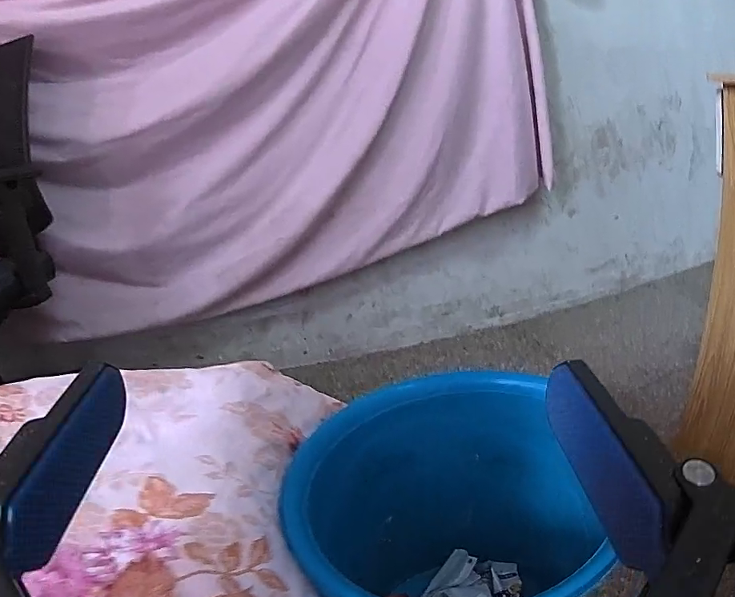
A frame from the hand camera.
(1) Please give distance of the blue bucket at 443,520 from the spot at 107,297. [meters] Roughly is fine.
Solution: 0.96
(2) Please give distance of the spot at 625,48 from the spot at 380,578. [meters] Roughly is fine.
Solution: 1.44
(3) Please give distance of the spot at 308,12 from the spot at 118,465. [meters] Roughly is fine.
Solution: 0.98
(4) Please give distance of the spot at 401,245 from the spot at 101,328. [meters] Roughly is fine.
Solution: 0.78
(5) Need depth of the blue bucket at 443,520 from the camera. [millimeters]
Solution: 501
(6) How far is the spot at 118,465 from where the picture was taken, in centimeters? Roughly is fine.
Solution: 32
